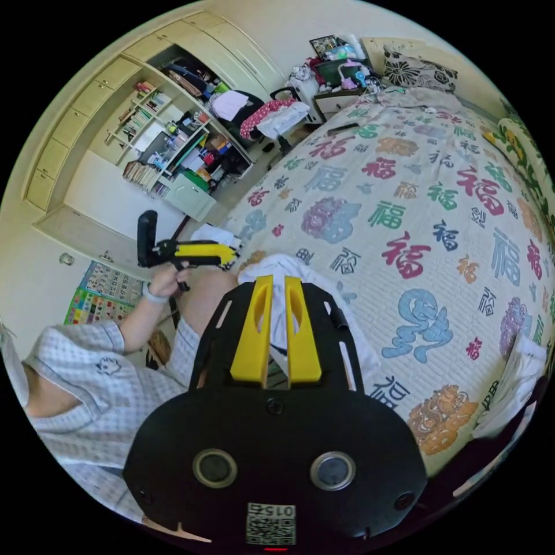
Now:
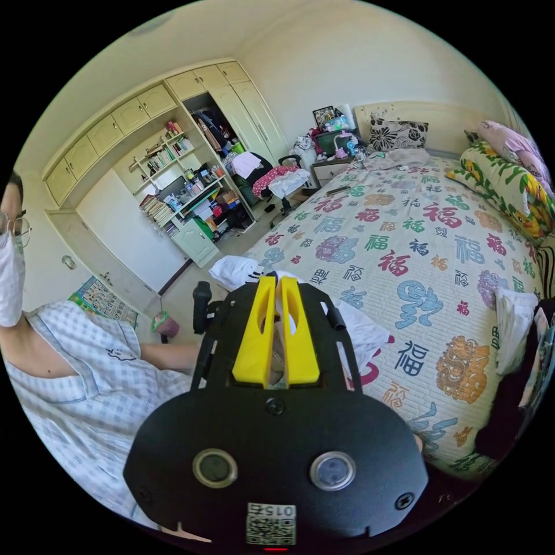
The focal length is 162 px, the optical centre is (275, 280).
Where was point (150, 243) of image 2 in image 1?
[144, 207]
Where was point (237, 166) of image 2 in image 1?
[220, 108]
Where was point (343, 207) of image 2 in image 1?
[347, 153]
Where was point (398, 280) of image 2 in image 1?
[405, 286]
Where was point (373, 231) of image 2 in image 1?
[385, 195]
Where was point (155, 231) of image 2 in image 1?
[145, 194]
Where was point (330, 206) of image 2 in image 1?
[331, 150]
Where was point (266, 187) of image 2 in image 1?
[255, 128]
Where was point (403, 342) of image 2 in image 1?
[384, 375]
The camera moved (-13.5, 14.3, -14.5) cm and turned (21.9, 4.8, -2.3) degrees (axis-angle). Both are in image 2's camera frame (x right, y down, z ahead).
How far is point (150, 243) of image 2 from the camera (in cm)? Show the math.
Same point in image 1: (144, 207)
Lens distortion: too large to triangulate
Depth: about 222.4 cm
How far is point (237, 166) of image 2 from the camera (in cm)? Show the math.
Same point in image 1: (220, 108)
Lens distortion: too large to triangulate
Depth: about 162.0 cm
